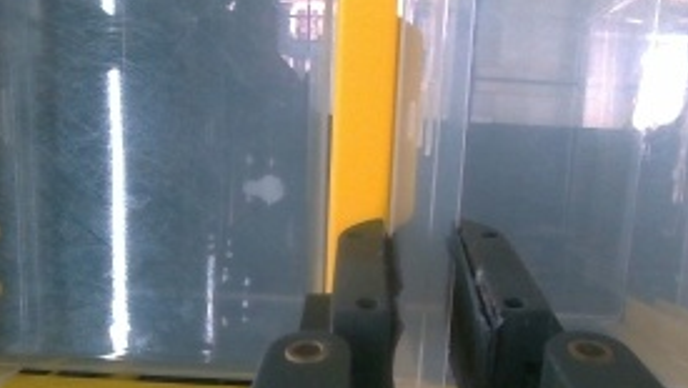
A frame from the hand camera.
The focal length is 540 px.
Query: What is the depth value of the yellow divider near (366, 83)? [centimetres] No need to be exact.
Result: I'd say 10 cm.
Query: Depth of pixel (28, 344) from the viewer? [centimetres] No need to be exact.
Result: It's roughly 10 cm from the lens.
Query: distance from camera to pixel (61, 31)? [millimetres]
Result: Roughly 97 mm.
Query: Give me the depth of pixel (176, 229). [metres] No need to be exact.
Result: 0.10 m or so.
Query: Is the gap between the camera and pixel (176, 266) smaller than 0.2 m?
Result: Yes
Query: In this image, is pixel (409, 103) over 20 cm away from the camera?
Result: No
